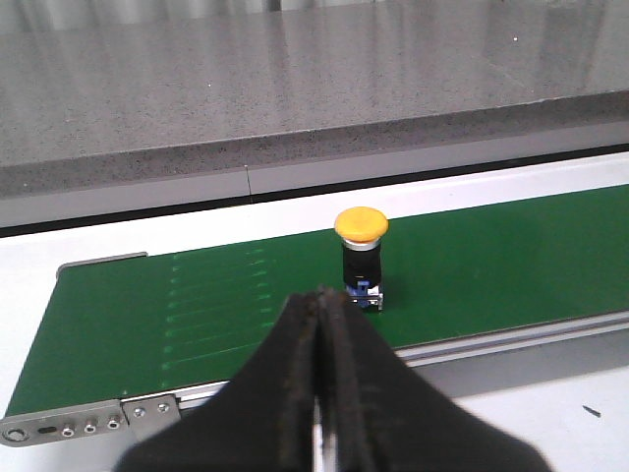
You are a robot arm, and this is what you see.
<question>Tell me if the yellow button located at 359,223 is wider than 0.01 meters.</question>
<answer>yes</answer>
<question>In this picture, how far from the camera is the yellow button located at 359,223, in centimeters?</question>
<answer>32.9 centimeters</answer>
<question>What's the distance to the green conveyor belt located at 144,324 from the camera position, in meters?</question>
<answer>0.372 meters</answer>
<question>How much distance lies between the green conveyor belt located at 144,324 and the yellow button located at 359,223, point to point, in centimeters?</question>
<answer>18.4 centimeters</answer>
